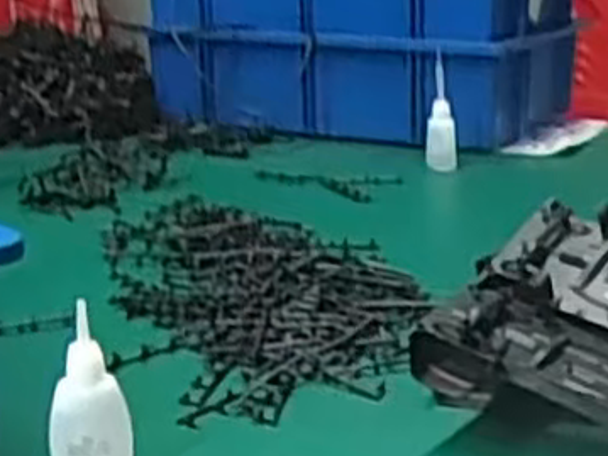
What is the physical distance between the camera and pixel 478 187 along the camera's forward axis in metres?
1.15

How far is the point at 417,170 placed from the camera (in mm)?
1152

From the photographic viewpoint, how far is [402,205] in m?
1.06

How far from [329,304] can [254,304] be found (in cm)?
4.7

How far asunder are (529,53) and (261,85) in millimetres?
294

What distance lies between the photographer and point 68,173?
3.605 feet

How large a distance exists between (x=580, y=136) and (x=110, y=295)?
0.61m

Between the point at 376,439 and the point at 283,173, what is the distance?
0.58 meters

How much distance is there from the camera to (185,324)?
2.412 feet

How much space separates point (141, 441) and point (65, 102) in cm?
79.1

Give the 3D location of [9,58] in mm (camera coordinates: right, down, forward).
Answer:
(-326, -188, 1373)

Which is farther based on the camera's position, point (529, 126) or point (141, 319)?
point (529, 126)

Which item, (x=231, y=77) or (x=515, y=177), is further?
(x=231, y=77)

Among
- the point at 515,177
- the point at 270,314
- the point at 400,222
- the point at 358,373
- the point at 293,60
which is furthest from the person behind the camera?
the point at 293,60

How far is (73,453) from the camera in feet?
1.82

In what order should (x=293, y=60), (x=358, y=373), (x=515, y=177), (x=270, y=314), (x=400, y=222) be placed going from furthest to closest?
(x=293, y=60), (x=515, y=177), (x=400, y=222), (x=270, y=314), (x=358, y=373)

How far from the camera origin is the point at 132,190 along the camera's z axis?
1079mm

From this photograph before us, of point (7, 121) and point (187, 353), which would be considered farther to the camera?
point (7, 121)

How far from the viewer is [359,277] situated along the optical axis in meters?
0.79

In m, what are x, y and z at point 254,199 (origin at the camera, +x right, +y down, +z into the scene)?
(-0.042, -0.025, 1.059)

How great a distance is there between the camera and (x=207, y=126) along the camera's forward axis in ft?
4.24

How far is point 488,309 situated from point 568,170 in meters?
0.62

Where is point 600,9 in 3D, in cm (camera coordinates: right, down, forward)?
(62.5, -46.3, 249.7)
